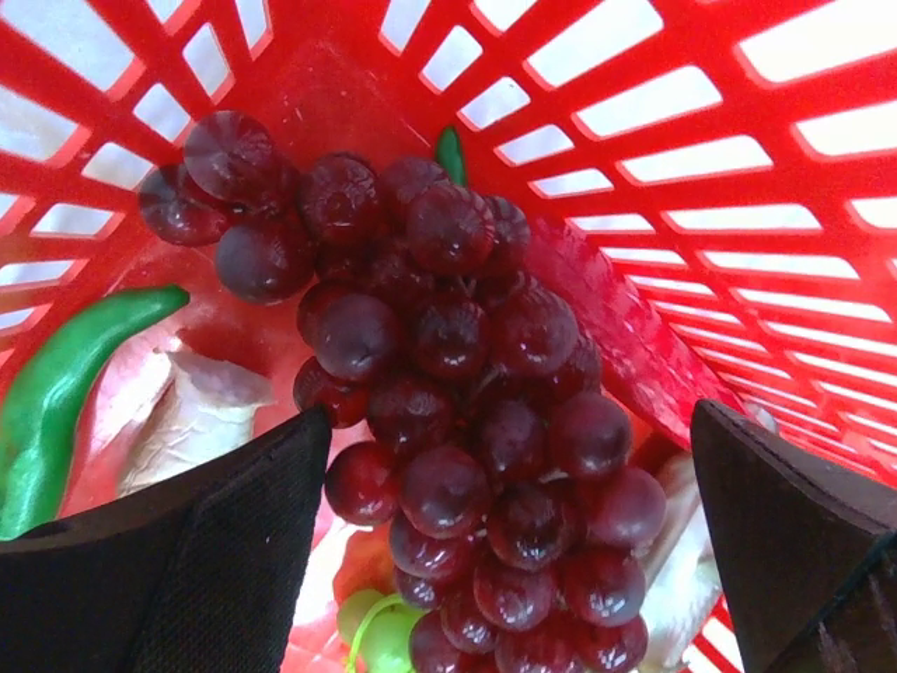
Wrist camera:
(1) Is the red basket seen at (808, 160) right of the gripper or left of it?
Solution: Right.
(2) Along the viewing direction, how far away is the red basket?
Solution: 0.09m.
